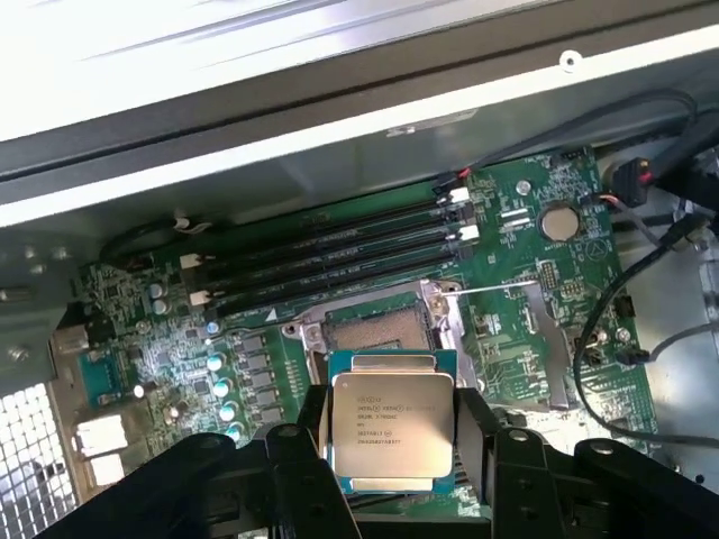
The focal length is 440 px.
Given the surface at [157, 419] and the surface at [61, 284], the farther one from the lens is the surface at [157, 419].
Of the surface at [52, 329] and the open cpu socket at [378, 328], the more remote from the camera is the open cpu socket at [378, 328].
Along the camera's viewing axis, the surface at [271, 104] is 3.9 inches out.
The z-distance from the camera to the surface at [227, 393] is 9.8 inches.
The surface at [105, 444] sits 8.9 inches from the camera.
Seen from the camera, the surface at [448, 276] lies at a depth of 9.9 inches.
